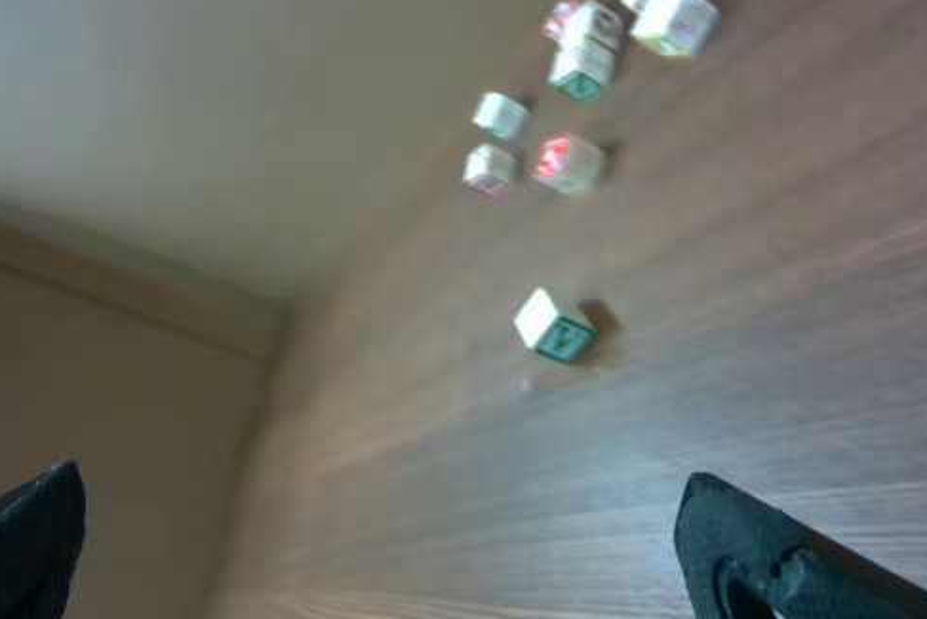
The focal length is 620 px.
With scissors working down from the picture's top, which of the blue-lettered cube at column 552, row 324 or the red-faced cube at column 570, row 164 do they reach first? the red-faced cube
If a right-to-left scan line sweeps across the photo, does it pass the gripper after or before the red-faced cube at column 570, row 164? after
